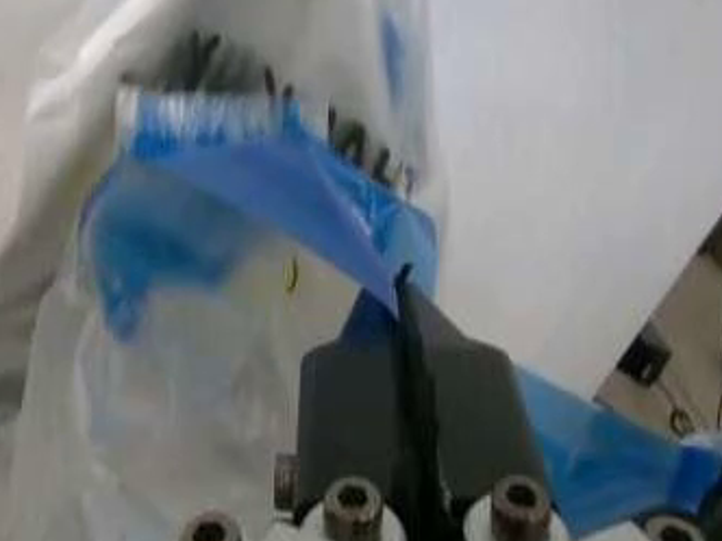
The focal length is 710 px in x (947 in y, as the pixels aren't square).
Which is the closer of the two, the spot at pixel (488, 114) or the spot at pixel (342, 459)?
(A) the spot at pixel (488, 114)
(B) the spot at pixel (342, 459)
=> (B) the spot at pixel (342, 459)
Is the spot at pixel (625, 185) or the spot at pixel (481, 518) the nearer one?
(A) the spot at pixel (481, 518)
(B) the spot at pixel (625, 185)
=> (A) the spot at pixel (481, 518)
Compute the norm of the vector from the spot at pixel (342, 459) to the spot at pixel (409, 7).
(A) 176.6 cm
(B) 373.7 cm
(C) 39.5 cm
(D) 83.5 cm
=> (C) 39.5 cm
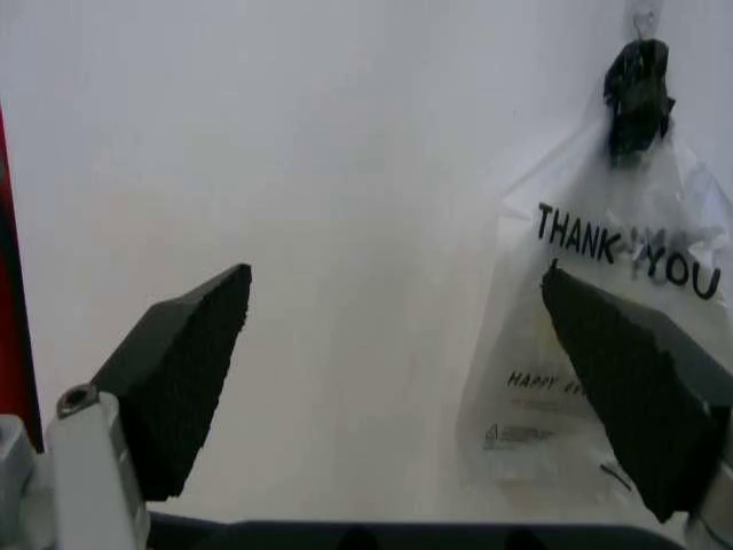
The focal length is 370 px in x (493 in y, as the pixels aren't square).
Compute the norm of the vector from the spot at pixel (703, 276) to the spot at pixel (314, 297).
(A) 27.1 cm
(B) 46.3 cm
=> (B) 46.3 cm
